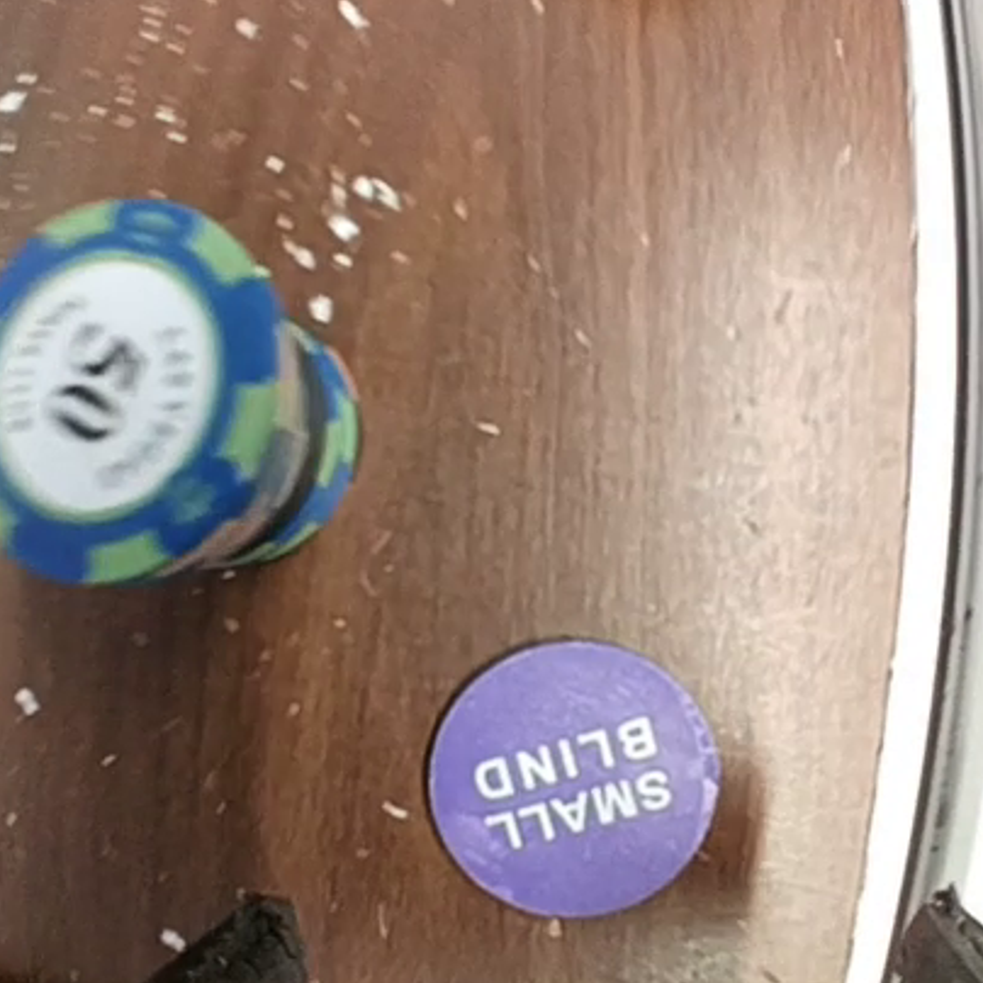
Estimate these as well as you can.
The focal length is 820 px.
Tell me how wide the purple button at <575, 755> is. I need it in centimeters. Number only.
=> 4.7
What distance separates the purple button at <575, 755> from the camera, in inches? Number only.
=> 5.1
